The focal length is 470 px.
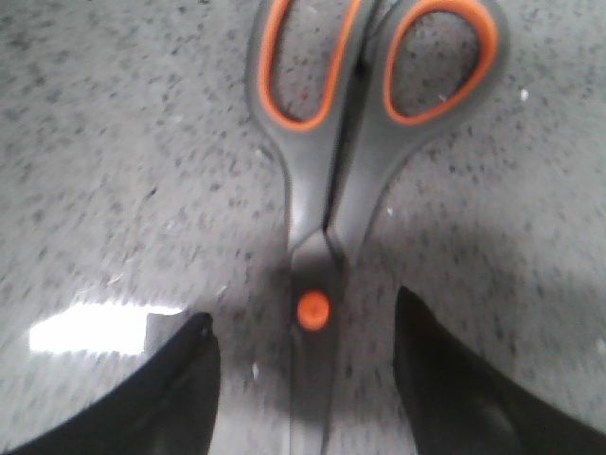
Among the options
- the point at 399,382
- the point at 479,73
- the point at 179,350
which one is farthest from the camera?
the point at 479,73

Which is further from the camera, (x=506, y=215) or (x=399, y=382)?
(x=506, y=215)

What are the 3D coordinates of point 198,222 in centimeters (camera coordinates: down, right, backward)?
(0.2, -3.3, -15.3)

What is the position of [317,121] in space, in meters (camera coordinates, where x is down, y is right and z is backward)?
(-0.030, 0.006, -0.146)

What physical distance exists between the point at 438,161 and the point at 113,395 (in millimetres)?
120

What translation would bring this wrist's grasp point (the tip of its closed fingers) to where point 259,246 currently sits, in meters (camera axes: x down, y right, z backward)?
(-0.022, -0.016, -0.037)

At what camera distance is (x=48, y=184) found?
15.1 centimetres

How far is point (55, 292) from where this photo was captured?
0.496ft

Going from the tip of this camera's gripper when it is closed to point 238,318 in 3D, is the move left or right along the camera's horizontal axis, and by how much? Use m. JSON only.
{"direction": "left", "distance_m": 0.023}

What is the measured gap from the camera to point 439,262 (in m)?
0.15

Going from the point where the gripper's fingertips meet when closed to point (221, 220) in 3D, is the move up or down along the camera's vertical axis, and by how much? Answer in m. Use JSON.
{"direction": "up", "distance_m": 0.031}

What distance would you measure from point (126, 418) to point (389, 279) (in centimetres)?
10.1

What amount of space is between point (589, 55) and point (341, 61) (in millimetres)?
85

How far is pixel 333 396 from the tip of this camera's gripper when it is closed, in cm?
4.7

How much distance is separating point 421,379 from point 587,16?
138mm

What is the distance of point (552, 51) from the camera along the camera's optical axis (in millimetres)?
157

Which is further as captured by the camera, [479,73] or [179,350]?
[479,73]

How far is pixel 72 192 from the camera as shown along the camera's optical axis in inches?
5.97

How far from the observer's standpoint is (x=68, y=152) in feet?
0.50

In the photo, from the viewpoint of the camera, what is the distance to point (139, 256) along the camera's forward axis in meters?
0.15

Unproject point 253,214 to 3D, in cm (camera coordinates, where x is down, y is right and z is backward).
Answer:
(-0.1, -1.5, -15.3)

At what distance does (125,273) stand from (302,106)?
0.260 ft

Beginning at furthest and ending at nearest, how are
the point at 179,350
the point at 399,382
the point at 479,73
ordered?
the point at 479,73
the point at 399,382
the point at 179,350

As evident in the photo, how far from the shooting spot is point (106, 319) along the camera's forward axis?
151 millimetres

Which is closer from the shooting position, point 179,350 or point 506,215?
point 179,350

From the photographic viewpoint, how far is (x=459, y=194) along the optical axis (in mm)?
156

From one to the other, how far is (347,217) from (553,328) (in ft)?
0.26
